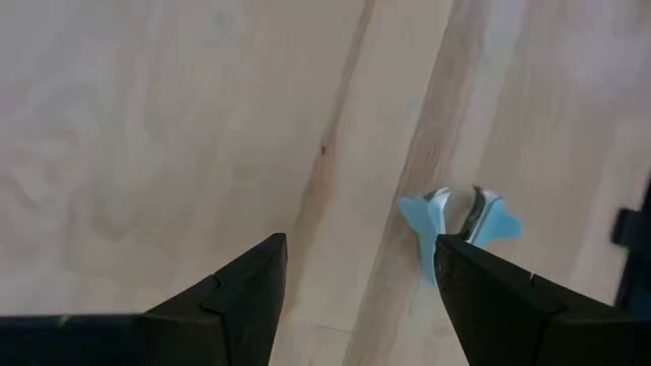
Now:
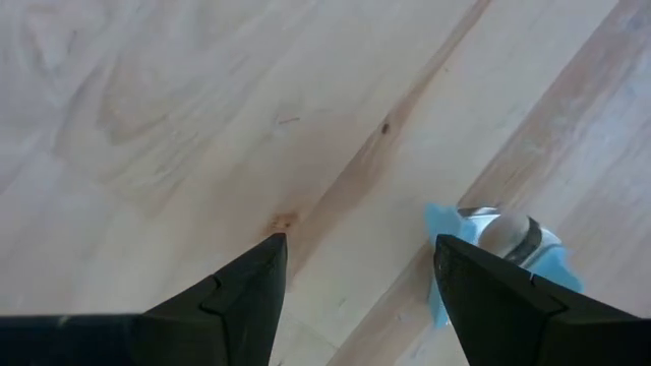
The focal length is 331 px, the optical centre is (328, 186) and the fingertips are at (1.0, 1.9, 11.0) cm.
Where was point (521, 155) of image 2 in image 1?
[429, 132]
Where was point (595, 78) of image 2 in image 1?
[459, 59]
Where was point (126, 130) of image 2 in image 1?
[118, 225]
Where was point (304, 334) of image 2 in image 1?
[322, 333]
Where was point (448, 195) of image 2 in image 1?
[390, 182]
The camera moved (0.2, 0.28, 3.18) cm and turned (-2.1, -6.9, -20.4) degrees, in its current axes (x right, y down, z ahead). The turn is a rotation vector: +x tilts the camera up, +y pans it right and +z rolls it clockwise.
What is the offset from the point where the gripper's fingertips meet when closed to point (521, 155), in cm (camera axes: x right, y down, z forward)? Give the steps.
Match in image 1: (429, 132)
Lens distortion: small
Corrected for the turn = (429, 132) rotated by (2.1, 6.9, 20.4) degrees = (490, 165)
Shift in x = 490 − 521 = -31 px
Pixels from centre = 490 − 328 = 162 px
Depth = (focal length × move right − pixels from centre × move ahead) / shift = (331 × 0.2 − 162 × 3.18) / (-31) = (66.2 − 515.16) / (-31) = -448.96 / (-31) = 14.5 cm
Right of the camera ≈ 8.6 cm
Down from the camera ≈ -1.4 cm
From the fingertips = (right, down, depth) − fingertips = (8.6, -1.4, 14.5) − (1.0, 1.9, 11.0) = (7.6, -3.3, 3.5) cm
If I closed now, would that point be between the fingertips? no
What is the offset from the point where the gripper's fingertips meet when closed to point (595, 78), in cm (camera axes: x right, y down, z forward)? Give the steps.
Match in image 1: (459, 59)
Lens distortion: small
Corrected for the turn = (459, 59) rotated by (2.1, 6.9, 20.4) degrees = (551, 102)
Shift in x = 551 − 595 = -44 px
Pixels from centre = 551 − 328 = 223 px
Depth = (focal length × move right − pixels from centre × move ahead) / shift = (331 × 0.2 − 223 × 3.18) / (-44) = (66.2 − 709.14) / (-44) = -642.94 / (-44) = 14.6 cm
Right of the camera ≈ 12.0 cm
Down from the camera ≈ -4.8 cm
From the fingertips = (right, down, depth) − fingertips = (12.0, -4.8, 14.6) − (1.0, 1.9, 11.0) = (11.0, -6.7, 3.6) cm
If I closed now, would that point be between the fingertips? no
